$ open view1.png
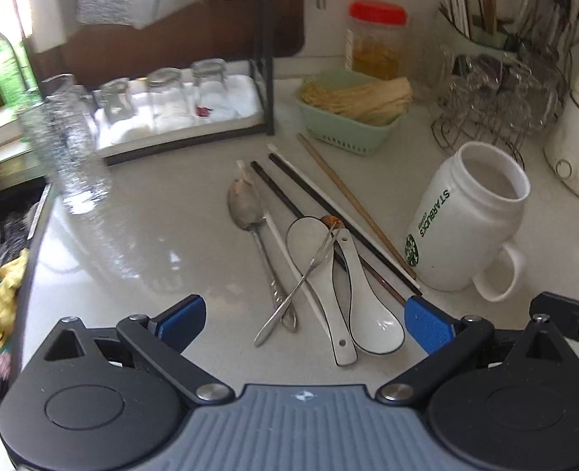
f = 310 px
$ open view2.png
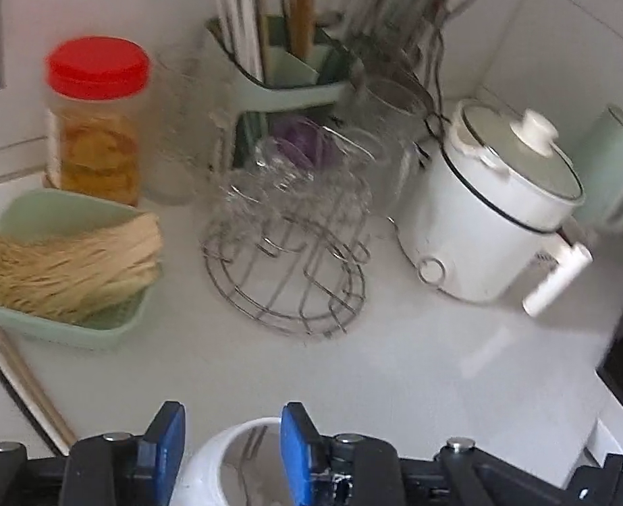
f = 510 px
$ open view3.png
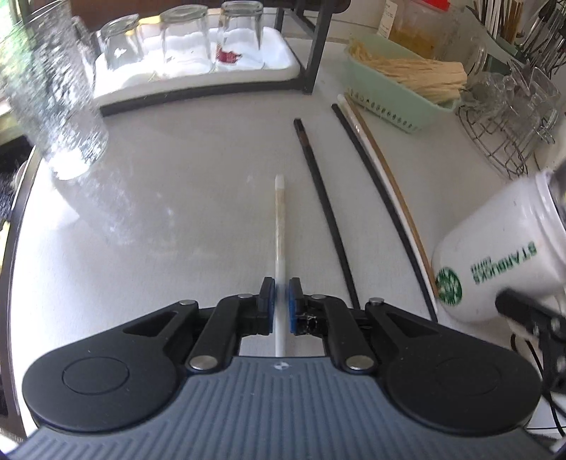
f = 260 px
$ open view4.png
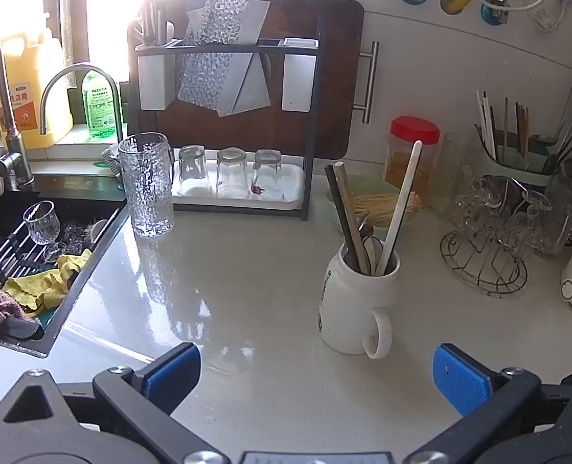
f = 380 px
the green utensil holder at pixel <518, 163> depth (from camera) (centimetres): 64.7
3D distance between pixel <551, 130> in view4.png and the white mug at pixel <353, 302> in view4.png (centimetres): 64.8
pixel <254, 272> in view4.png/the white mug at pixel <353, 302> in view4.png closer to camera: white mug at pixel <353, 302> in view4.png
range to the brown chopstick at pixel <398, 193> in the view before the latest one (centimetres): 23.2
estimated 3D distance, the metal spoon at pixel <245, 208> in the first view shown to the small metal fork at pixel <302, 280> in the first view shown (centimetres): 10.1
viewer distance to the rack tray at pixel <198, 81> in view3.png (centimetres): 24.6
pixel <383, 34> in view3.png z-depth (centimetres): 31.5
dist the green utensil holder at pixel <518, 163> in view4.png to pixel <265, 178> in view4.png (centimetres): 49.4
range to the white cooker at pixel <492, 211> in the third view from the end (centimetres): 50.3
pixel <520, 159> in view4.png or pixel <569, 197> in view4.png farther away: pixel <520, 159> in view4.png
